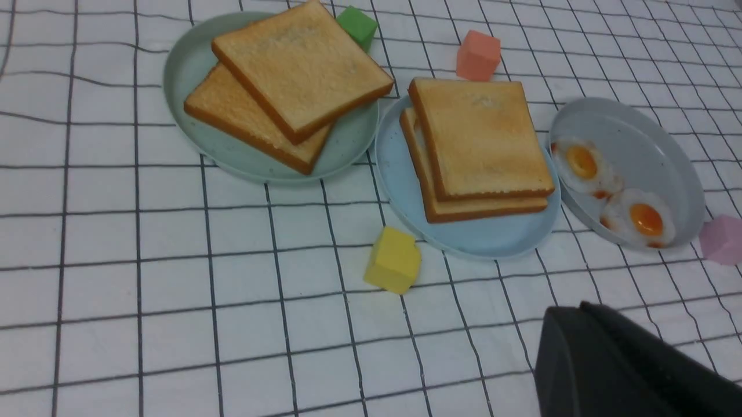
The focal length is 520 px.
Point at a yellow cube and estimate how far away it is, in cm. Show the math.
Pixel: (393, 268)
Edge pixels: (384, 289), (406, 233)
Span in pixels = sqrt((406 - 384)^2 + (289 - 233)^2) = 60 px
True span ≈ 4.9 cm
Depth = focal length * true span / span in pixels = 520 * 4.9 / 60 = 42.5 cm
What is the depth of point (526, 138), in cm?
48.3
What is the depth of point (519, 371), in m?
0.423
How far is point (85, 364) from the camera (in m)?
0.333
